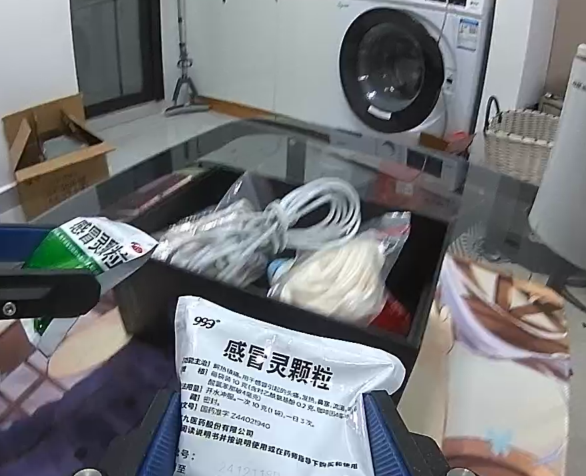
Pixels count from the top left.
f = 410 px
[request] Compare the silver sachet at pixel (281, 425) with the point at (125, 122): which one is closer to the camera?
[reply] silver sachet at pixel (281, 425)
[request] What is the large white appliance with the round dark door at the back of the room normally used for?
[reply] Washing clothes
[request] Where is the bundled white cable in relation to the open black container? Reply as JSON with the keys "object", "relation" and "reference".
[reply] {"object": "white cable", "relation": "in", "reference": "black box"}
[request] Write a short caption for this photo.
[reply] Gripper holding a medicine packet near a box
[request] Which is closer: the point at (3, 192), the point at (161, 407)?
[reply] point at (161, 407)
